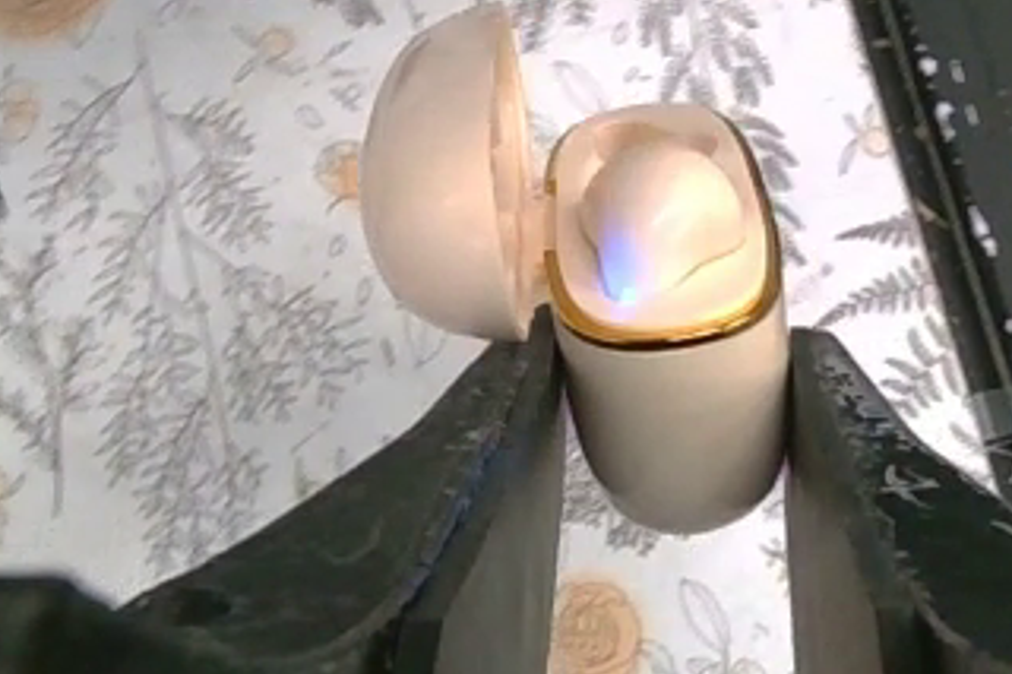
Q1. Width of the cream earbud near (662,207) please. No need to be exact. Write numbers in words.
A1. fifteen millimetres

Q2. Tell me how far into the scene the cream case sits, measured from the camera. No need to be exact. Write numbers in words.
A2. one hundred twenty-two millimetres

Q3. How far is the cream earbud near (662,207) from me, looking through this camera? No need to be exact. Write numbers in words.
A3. one hundred twenty-six millimetres

